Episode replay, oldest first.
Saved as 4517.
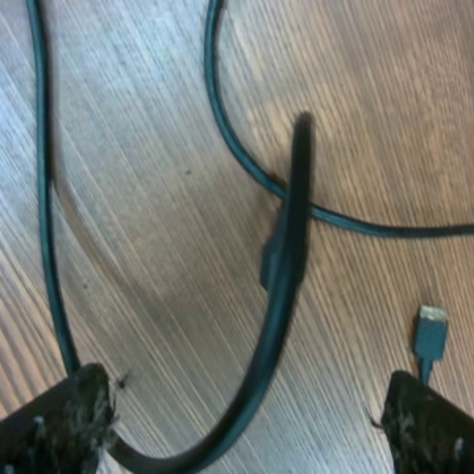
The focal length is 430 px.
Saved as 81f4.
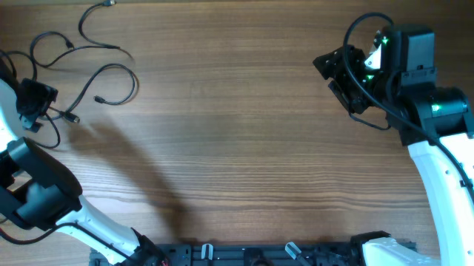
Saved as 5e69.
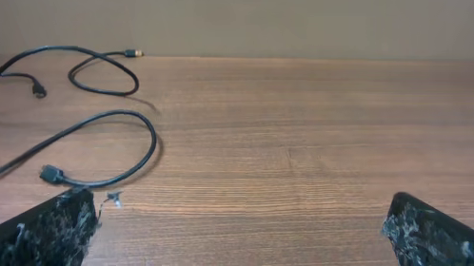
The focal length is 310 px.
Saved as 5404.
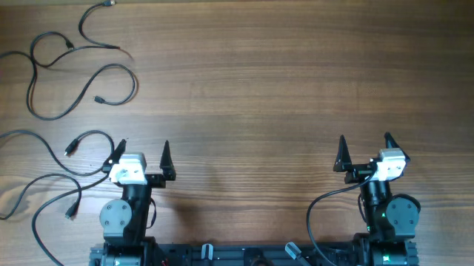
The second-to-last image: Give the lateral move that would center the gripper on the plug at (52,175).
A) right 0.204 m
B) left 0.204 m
B)
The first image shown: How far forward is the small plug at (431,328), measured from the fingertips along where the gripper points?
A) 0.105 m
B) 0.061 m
A)
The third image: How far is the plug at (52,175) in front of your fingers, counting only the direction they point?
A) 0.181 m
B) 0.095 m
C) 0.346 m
A)
